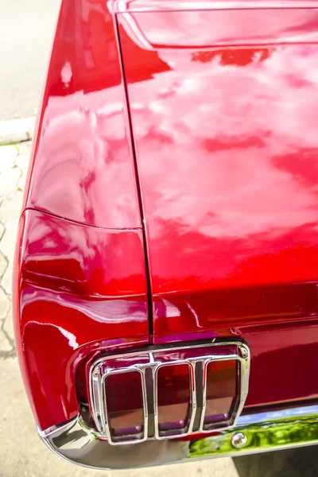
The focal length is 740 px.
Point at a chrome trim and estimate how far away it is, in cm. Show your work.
Position in the image: (154, 366)
Opposite edges: (91, 401), (248, 370)
Span in pixels = sqrt((248 - 91)^2 + (401 - 370)^2) = 160 px
True span: about 22.2 cm
Distance = focal length * true span / span in pixels = 740 * 22.2 / 160 = 102.7 cm
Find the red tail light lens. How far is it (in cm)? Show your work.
Position in the image: (173, 398)
Opposite edges: (172, 433), (175, 364)
Span in pixels = sqrt((175 - 172)^2 + (433 - 364)^2) = 69 px
True span: about 10.0 cm
Distance = focal length * true span / span in pixels = 740 * 10.0 / 69 = 107.2 cm
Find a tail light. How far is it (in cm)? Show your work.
Position in the image: (168, 392)
Opposite edges: (91, 406), (248, 376)
Span in pixels = sqrt((248 - 91)^2 + (406 - 376)^2) = 160 px
True span: about 22.9 cm
Distance = focal length * true span / span in pixels = 740 * 22.9 / 160 = 105.9 cm
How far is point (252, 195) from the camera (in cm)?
107.4
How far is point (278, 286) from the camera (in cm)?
100.3
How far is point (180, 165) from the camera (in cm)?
111.7
